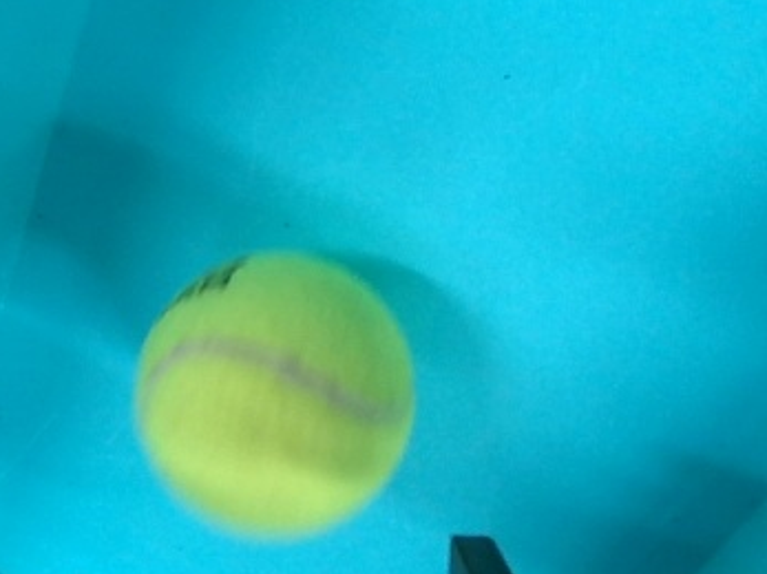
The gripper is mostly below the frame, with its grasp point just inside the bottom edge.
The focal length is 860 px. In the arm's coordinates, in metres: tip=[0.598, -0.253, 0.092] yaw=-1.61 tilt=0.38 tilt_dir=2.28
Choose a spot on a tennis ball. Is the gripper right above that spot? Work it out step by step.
Tennis ball: pixel (272, 367)
Spot straight below the gripper: (250, 463)
Offset right in the image ≈ 0.003 m
Offset up in the image ≈ 0.020 m
Image right, in the arm's axes = (cos(yaw), sin(yaw)) = (cos(-1.61), sin(-1.61)) = (-0.039, -0.999)
Image up, in the arm's axes = (-sin(yaw), cos(yaw)) = (0.999, -0.039)
Move = offset right * image right + offset up * image up = 0.003 * (-0.039, -0.999) + 0.020 * (0.999, -0.039) = (0.020, -0.004) m
New position = tip + move = (0.598, -0.253) + (0.020, -0.004) = (0.618, -0.257) m
Distance to move = sqrt(0.020^2 + (-0.004)^2) = 0.02040 m
Lined up (within 0.02 m)? 0.02040 >= 0.02, so no
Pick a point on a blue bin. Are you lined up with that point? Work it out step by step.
Blue bin: pixel (553, 18)
Spot straight below the gripper: (250, 463)
Offset right in the image ≈ 0.056 m
Offset up in the image ≈ 0.093 m
Image right, in the arm's axes = (cos(yaw), sin(yaw)) = (cos(-1.61), sin(-1.61)) = (-0.039, -0.999)
Image up, in the arm's axes = (-sin(yaw), cos(yaw)) = (0.999, -0.039)
Move = offset right * image right + offset up * image up = 0.056 * (-0.039, -0.999) + 0.093 * (0.999, -0.039) = (0.091, -0.060) m
New position = tip + move = (0.598, -0.253) + (0.091, -0.060) = (0.689, -0.313) m
Distance to move = sqrt(0.091^2 + (-0.060)^2) = 0.109 m
Lined up (within 0.02 m)? 0.109 >= 0.02, so no
